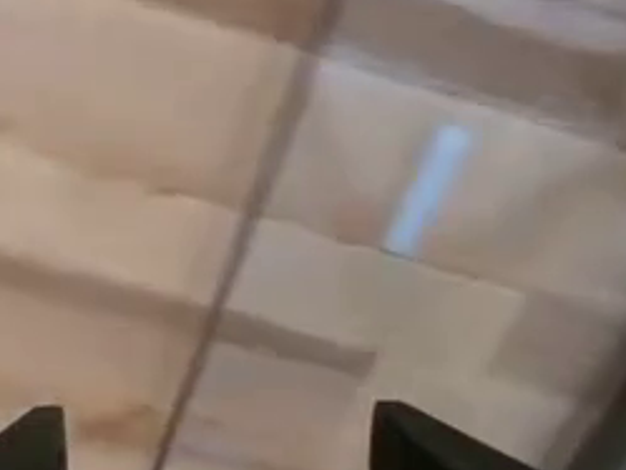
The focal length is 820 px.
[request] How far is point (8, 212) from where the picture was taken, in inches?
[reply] That's 9.5 inches.
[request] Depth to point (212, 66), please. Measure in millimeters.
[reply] Roughly 233 millimeters.
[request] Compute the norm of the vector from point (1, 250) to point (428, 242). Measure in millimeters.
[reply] My estimate is 133 millimeters.
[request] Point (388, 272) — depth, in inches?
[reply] That's 10.4 inches.
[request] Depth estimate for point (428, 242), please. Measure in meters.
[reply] About 0.264 meters from the camera.
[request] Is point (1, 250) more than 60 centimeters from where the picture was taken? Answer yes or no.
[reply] no
